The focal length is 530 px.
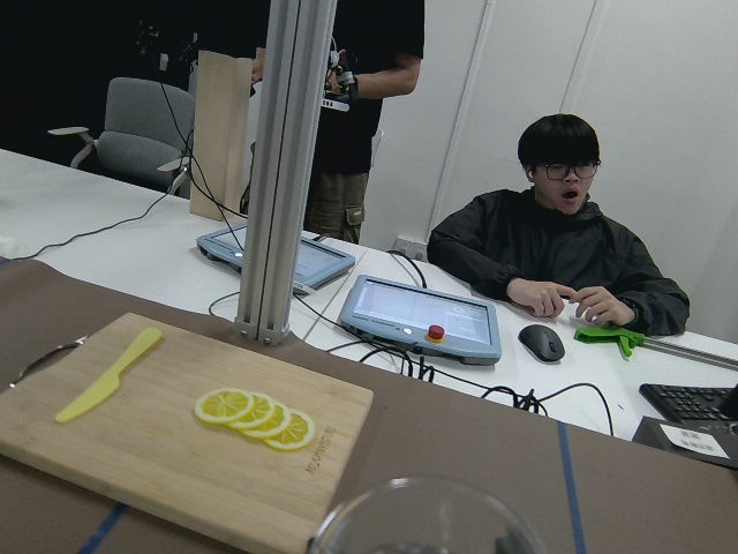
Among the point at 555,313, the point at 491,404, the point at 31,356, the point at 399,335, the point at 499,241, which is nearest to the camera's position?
the point at 31,356

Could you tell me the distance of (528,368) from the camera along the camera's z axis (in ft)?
3.214

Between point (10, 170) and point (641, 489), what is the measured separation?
5.138 feet

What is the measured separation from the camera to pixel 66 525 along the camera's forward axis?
41.6 centimetres

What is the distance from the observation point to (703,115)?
2226mm

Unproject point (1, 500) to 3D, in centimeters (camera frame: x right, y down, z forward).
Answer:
(-29.6, 18.1, 42.6)

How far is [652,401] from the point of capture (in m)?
0.953

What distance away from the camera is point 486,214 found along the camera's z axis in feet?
4.837

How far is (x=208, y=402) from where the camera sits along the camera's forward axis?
21.55 inches

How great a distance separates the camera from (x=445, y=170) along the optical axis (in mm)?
2486

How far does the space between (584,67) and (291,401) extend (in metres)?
2.180

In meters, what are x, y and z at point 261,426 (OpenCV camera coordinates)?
(-0.107, 0.148, 0.523)

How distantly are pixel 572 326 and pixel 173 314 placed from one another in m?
0.856

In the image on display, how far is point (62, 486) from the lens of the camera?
1.469 feet

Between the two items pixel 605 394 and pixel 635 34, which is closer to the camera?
pixel 605 394

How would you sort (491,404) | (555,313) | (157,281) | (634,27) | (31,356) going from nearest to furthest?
(31,356) < (491,404) < (157,281) < (555,313) < (634,27)

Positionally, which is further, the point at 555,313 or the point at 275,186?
the point at 555,313

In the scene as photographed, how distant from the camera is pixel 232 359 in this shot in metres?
0.628

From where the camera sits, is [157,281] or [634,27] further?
[634,27]

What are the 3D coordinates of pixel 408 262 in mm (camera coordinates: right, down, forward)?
(97, -32, 1337)

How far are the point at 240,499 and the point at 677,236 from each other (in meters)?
2.490

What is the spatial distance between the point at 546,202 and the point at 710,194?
4.421 ft

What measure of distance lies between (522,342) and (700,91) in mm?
1788
